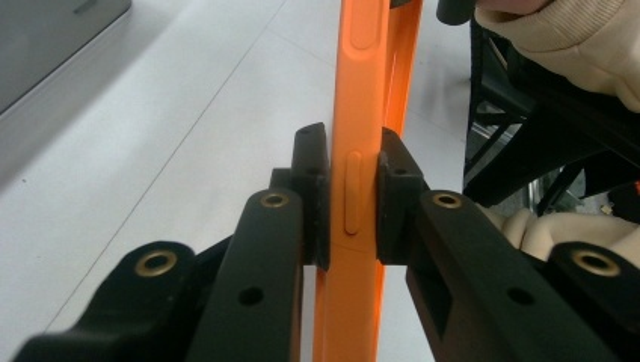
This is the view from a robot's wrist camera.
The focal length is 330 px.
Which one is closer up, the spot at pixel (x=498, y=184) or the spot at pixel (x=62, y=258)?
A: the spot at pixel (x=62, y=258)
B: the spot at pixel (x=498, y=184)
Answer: A: the spot at pixel (x=62, y=258)
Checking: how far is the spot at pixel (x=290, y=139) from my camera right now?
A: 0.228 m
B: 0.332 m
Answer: A: 0.228 m
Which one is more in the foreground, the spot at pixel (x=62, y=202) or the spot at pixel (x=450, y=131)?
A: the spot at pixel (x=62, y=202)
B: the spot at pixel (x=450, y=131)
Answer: A: the spot at pixel (x=62, y=202)
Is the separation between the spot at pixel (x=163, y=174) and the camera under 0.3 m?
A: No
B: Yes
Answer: B: Yes
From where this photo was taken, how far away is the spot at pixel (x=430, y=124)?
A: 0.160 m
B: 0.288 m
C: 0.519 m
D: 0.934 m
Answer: B: 0.288 m
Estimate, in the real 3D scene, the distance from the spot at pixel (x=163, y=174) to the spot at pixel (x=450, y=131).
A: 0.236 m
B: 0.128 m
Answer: A: 0.236 m
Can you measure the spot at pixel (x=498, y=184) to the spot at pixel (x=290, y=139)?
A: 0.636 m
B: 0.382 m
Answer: B: 0.382 m
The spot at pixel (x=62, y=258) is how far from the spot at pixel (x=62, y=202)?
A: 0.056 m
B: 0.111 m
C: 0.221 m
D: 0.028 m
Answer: D: 0.028 m
